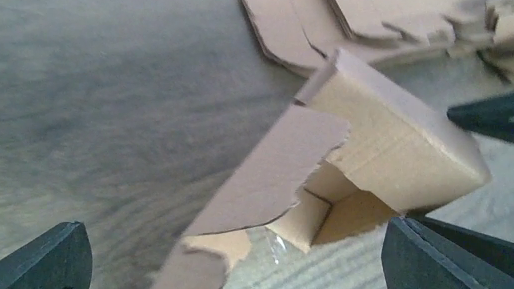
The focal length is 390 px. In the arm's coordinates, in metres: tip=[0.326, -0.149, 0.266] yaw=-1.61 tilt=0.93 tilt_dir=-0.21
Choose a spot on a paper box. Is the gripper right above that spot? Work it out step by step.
Paper box: at (356, 154)
Spot straight below the gripper: (166, 285)
Offset right in the picture ≈ 0.082 m
Offset up in the picture ≈ 0.055 m
Picture right, in the arm's axes = (cos(yaw), sin(yaw)) = (cos(-1.61), sin(-1.61)) = (-0.039, -0.999)
Picture up, in the arm's axes = (-sin(yaw), cos(yaw)) = (0.999, -0.039)
Move = offset right × picture right + offset up × picture up = 0.082 × (-0.039, -0.999) + 0.055 × (0.999, -0.039) = (0.052, -0.084) m
Target = tip + move = (0.326, -0.149) + (0.052, -0.084) = (0.378, -0.233) m
Length of the move = √(0.052² + (-0.084)²) = 0.099 m
Lined up (within 0.02 m)? 0.099 ≥ 0.02, so no
